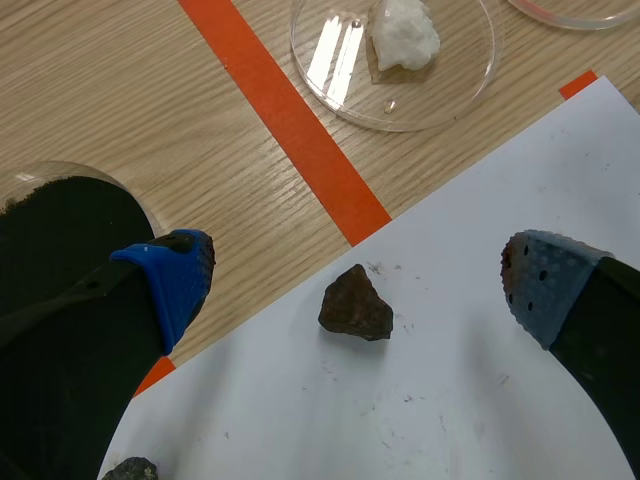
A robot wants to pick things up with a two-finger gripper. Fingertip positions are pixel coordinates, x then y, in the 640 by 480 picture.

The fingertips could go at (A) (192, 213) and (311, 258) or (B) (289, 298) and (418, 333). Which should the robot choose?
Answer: B

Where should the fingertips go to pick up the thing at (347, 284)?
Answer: [[327, 245], [391, 366]]

